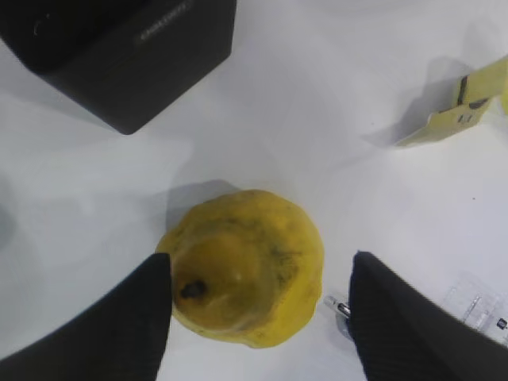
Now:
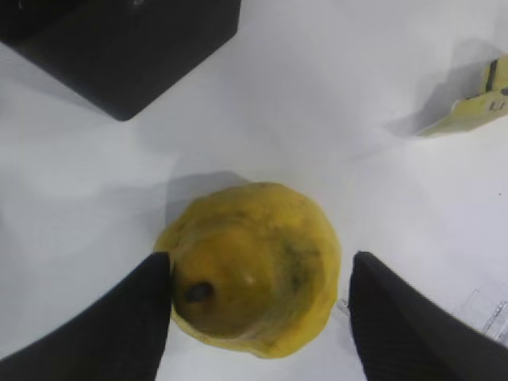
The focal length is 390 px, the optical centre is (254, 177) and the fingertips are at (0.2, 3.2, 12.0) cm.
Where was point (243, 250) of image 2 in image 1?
[233, 252]
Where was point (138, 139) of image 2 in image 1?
[141, 151]
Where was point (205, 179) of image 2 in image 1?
[201, 188]
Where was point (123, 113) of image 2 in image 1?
[127, 127]
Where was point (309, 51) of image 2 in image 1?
[297, 69]
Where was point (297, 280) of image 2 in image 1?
[281, 277]
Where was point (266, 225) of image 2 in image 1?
[254, 229]
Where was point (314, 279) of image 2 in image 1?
[298, 276]
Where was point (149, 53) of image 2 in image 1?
[152, 76]
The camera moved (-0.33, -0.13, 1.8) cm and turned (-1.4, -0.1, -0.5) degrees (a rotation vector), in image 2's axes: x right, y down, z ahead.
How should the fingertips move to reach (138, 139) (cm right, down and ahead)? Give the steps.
Same point in image 1: (141, 151)
Lens distortion: small
With the camera's turn undone = (141, 151) rotated by (1.4, 0.1, 0.5) degrees = (142, 140)
Parallax in x = 142 - 138 = 4 px, too small to triangulate
Depth ≈ 18.3 cm
Right of the camera = (x - centre x) × depth / focal length = (138 - 254) × 18.3 / 390 = -5.4 cm
Down from the camera = (y - centre y) × depth / focal length = (139 - 177) × 18.3 / 390 = -1.8 cm
Offset = (right, down, depth) - fingertips = (-5.4, -1.8, 18.3) - (0.2, 3.2, 12.0) = (-5.6, -5.0, 6.3) cm
Between the fingers? no
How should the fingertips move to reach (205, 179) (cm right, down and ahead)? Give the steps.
Same point in image 1: (201, 188)
Lens distortion: small
With the camera's turn undone = (201, 188) rotated by (1.4, 0.1, 0.5) degrees = (202, 178)
Parallax in x = 202 - 205 = -3 px, too small to triangulate
Depth ≈ 18.5 cm
Right of the camera = (x - centre x) × depth / focal length = (205 - 254) × 18.5 / 390 = -2.3 cm
Down from the camera = (y - centre y) × depth / focal length = (179 - 177) × 18.5 / 390 = 0.1 cm
Offset = (right, down, depth) - fingertips = (-2.3, 0.1, 18.5) - (0.2, 3.2, 12.0) = (-2.5, -3.1, 6.5) cm
Between the fingers? no
